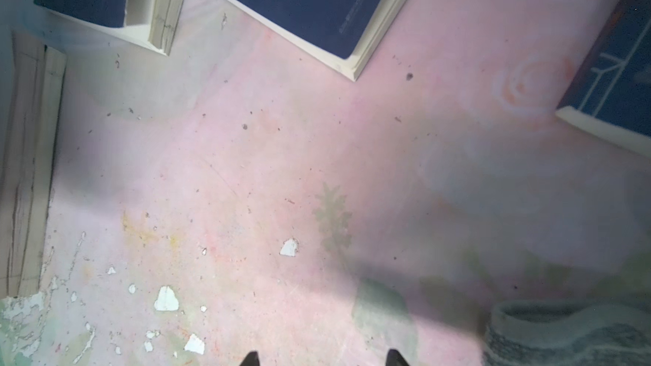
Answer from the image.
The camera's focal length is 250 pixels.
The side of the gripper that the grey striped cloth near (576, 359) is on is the right.
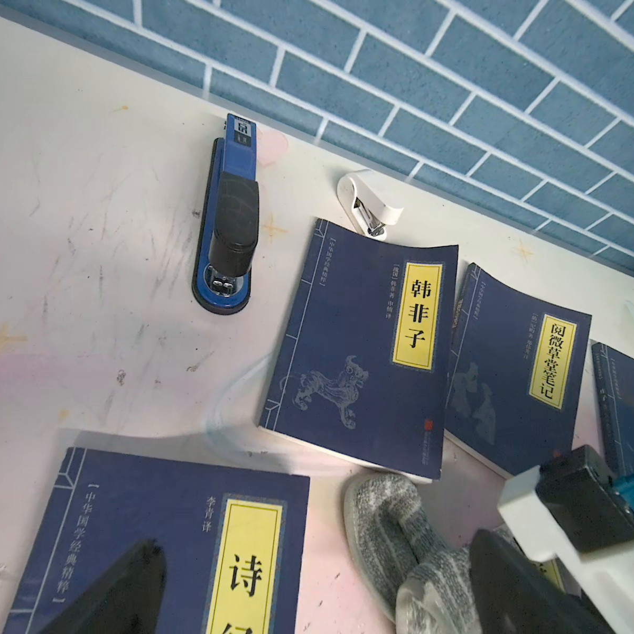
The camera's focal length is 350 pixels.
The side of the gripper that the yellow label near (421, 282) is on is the right.
